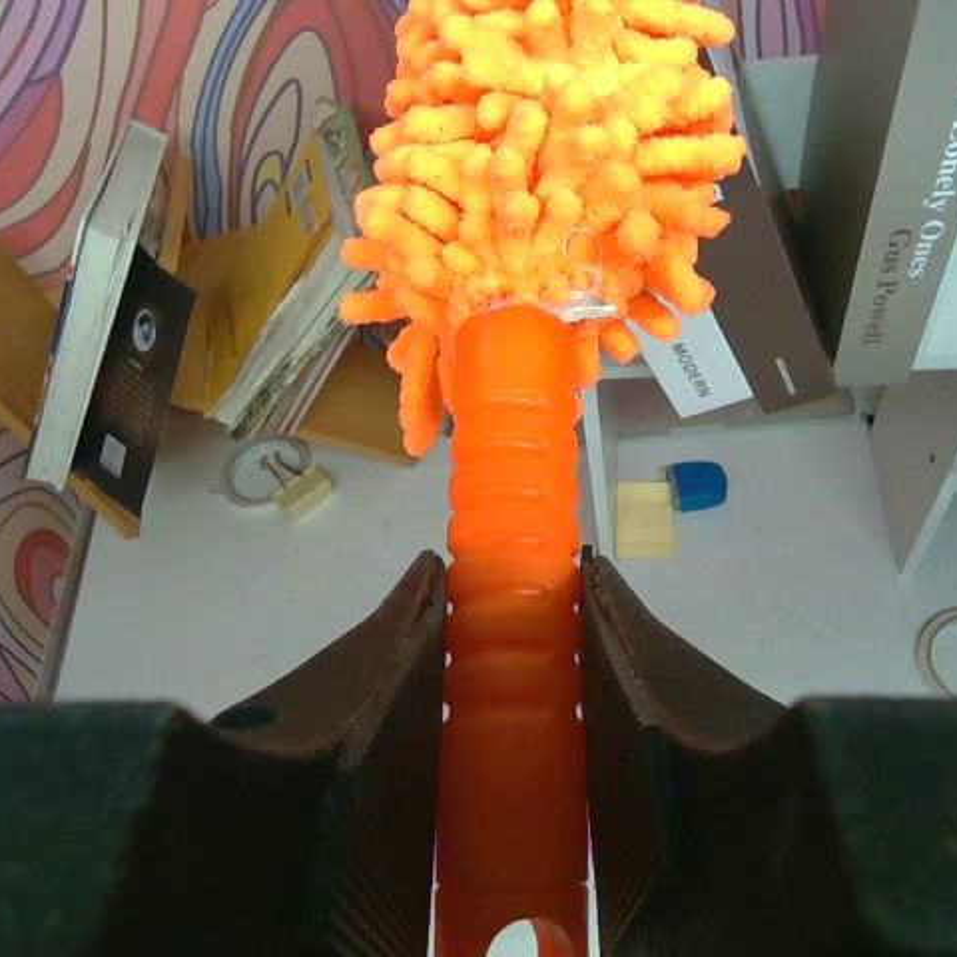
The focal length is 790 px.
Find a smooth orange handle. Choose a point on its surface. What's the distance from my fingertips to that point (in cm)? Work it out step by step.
Where the fingertips would meet: pixel (513, 571), depth ≈ 14.9 cm
Smooth orange handle: pixel (511, 788), depth ≈ 11.7 cm
Ahead = object depth - fingertip depth = 11.7 - 14.9 = -3.2 cm
Right of the fingertips ≈ 0.0 cm
Down from the fingertips ≈ 2.9 cm
Total distance = √(ahead² + right² + down²) = √((-3.2)² + 0.0² + 2.9²) = 4.3 cm
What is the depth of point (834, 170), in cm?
41.6
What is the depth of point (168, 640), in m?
0.701
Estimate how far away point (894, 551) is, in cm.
65.2
